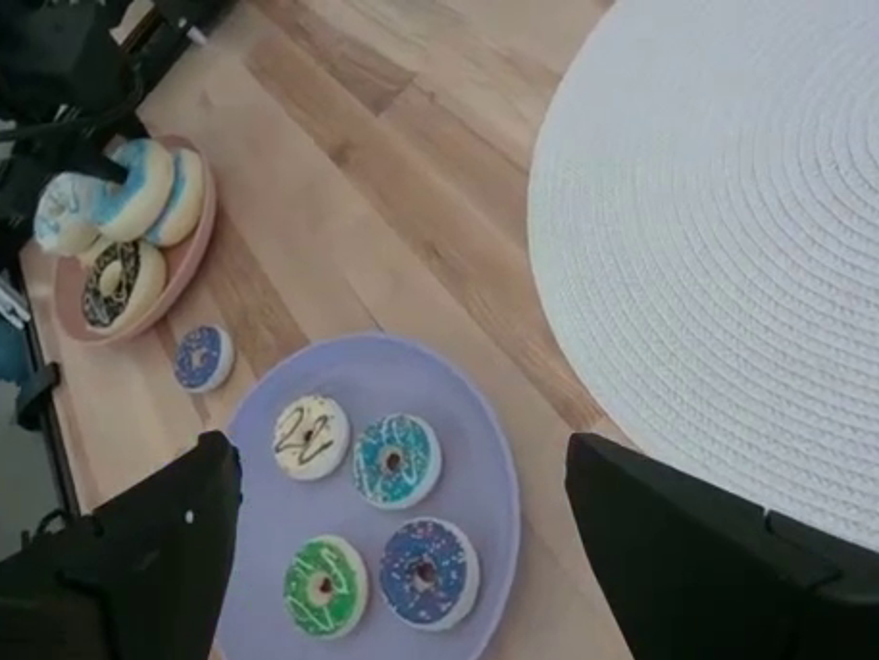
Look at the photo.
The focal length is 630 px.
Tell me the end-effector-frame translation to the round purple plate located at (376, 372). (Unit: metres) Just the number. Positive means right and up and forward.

0.005, -0.081, 0.230

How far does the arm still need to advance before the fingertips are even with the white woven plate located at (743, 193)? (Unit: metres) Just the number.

0.193

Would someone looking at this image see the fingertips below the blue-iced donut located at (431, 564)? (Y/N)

N

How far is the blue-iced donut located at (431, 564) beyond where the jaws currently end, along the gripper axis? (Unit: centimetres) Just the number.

14.3

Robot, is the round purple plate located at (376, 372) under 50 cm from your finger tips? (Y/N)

Y

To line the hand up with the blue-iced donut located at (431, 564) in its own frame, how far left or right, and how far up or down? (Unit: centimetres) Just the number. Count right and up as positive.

2.8, -14.2

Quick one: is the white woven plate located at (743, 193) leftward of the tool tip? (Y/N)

N

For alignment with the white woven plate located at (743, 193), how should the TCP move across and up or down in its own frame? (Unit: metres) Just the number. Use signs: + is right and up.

0.168, 0.022

